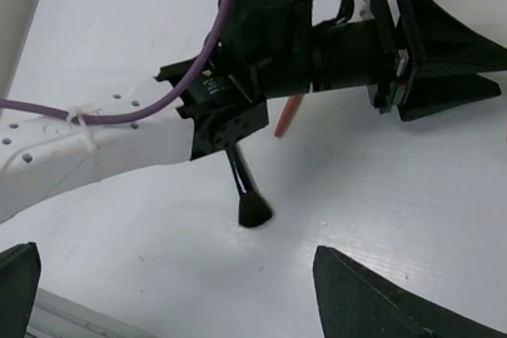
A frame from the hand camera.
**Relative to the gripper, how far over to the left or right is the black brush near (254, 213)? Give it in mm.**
right 72mm

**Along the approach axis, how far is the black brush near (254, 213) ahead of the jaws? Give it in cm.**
roughly 25.1cm

